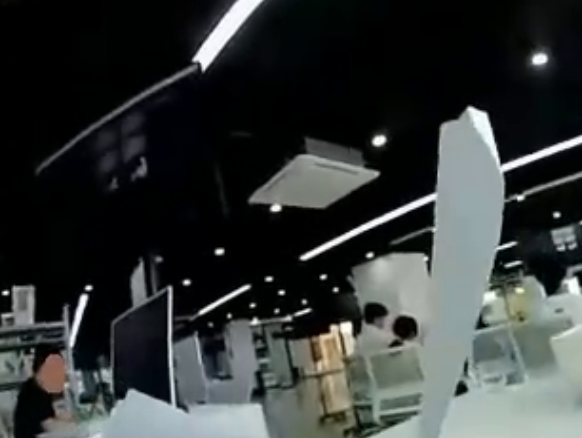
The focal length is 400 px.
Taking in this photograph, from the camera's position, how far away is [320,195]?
12.953ft

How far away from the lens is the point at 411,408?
2684 millimetres

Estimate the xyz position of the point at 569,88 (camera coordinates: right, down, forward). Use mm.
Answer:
(2431, -1398, 2985)

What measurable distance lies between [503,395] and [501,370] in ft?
5.735

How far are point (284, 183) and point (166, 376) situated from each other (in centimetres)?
298.7

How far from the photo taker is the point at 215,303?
19.142 feet

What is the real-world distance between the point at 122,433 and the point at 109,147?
2.419 feet

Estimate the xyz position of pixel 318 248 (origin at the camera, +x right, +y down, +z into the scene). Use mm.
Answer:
(374, 399, 5426)

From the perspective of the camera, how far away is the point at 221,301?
19.083 feet

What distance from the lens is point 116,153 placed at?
2.941ft

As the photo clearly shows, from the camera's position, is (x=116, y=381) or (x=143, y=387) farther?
(x=116, y=381)

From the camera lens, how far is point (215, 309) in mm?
5832

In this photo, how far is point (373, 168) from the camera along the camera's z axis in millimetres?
3755

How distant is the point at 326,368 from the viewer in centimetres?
511.9

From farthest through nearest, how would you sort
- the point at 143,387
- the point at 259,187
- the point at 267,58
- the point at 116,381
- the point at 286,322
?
the point at 286,322
the point at 259,187
the point at 267,58
the point at 116,381
the point at 143,387

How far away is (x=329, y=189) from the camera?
152.14 inches

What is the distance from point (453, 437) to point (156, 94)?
0.958 metres

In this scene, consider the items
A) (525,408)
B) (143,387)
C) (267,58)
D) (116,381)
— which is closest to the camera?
(525,408)

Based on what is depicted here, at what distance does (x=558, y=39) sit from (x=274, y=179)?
263.8 centimetres

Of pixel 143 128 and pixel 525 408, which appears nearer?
pixel 525 408

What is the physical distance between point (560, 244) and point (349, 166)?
1.945m

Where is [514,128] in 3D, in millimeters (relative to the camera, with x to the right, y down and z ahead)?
(2215, -1052, 3660)

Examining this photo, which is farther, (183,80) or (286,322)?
(286,322)
